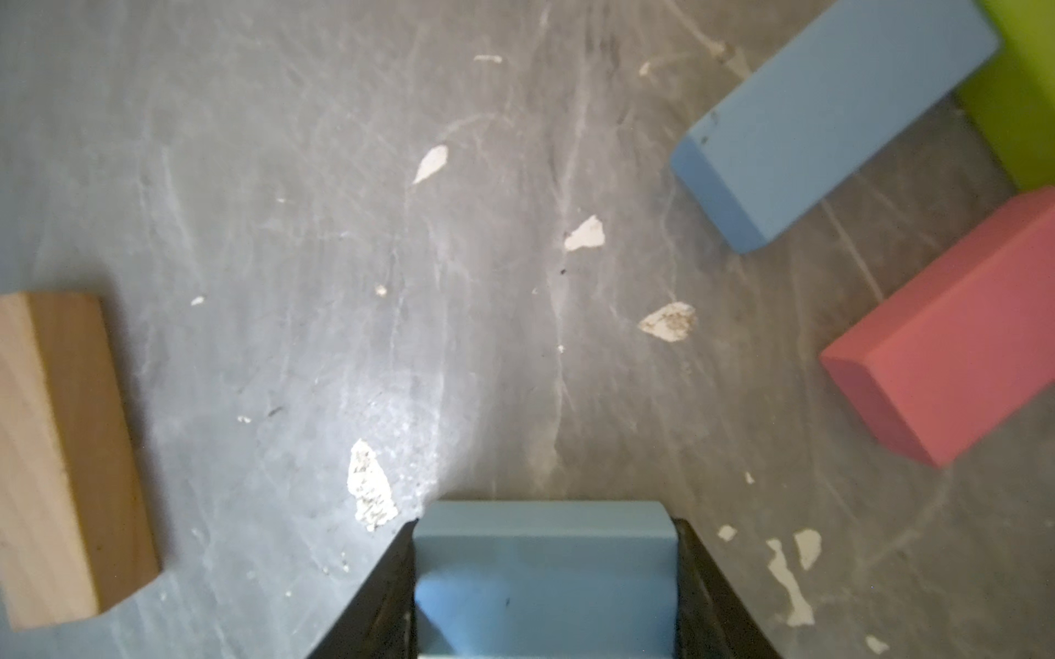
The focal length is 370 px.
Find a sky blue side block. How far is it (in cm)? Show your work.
Location: (881, 56)
Edge pixels: (786, 45), (875, 151)
Apparent span = √((875 - 786)² + (151 - 45)²) = 138 px
Real span ≈ 2.8 cm
Distance = focal length · real span / apparent span = 370 · 2.8 / 138 = 7.5 cm
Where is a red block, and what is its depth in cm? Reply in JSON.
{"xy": [947, 358], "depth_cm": 7.8}
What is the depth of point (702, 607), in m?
0.070
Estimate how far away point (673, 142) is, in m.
0.090
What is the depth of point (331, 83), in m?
0.092
